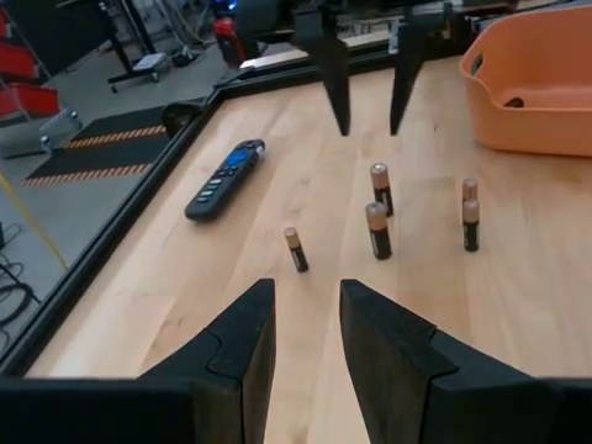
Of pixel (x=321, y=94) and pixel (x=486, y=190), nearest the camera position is pixel (x=486, y=190).
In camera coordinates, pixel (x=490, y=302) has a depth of 0.263 m.
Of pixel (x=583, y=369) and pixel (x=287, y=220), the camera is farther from pixel (x=287, y=220).
